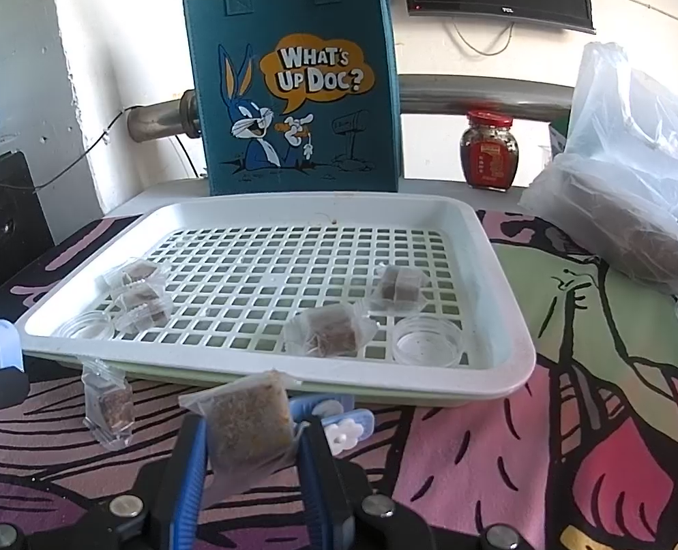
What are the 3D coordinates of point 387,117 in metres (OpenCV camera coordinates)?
(0.064, -0.188, 0.477)

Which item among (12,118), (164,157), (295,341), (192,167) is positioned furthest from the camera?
(192,167)

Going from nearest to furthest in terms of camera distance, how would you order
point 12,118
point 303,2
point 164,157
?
point 303,2, point 12,118, point 164,157

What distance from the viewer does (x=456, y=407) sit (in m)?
0.204

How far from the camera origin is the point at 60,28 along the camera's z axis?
417 millimetres

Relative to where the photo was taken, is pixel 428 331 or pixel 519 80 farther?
pixel 519 80

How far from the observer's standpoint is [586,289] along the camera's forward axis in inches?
11.77

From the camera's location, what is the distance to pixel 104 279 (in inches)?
12.12

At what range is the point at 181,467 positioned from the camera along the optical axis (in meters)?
0.084

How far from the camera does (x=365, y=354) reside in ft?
0.753

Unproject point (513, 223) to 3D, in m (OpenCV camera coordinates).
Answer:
(0.184, -0.056, 0.411)

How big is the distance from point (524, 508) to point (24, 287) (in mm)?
457

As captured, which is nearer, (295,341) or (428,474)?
(428,474)

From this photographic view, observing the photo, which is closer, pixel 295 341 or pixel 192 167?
pixel 295 341

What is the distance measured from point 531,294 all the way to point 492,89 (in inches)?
14.40

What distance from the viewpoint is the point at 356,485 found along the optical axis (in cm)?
8.6

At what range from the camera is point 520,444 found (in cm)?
18.0

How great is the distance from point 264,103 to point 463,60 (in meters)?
1.222

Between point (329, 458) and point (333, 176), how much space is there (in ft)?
1.504

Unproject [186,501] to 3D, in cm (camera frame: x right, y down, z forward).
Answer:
(-3.1, 4.8, 7.5)

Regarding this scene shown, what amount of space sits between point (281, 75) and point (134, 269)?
0.324 meters

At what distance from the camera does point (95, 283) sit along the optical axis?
29.6cm

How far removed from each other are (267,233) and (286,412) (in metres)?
0.284
